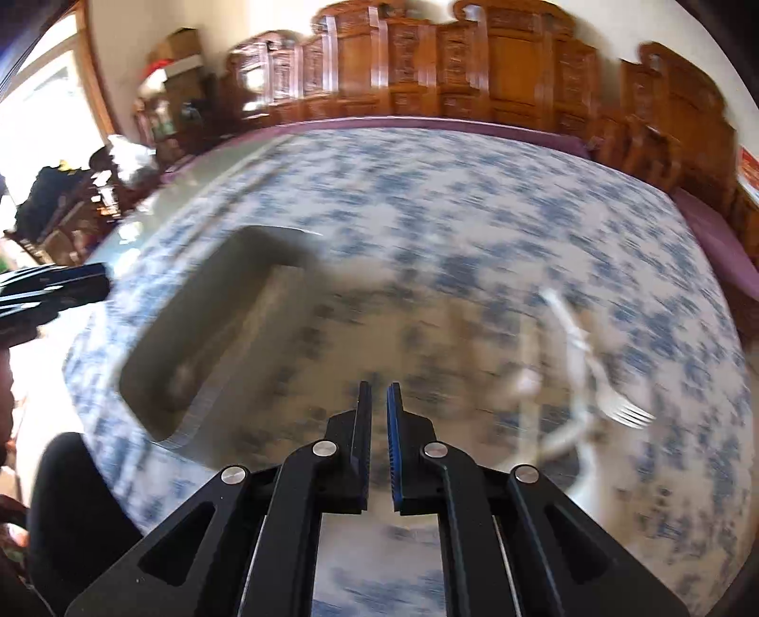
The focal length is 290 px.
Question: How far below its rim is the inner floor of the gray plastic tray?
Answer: Roughly 5 cm

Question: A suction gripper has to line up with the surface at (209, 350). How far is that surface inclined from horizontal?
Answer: Roughly 1°

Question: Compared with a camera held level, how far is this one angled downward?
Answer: Roughly 50°

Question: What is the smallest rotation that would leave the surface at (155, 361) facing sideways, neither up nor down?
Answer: Roughly 4°

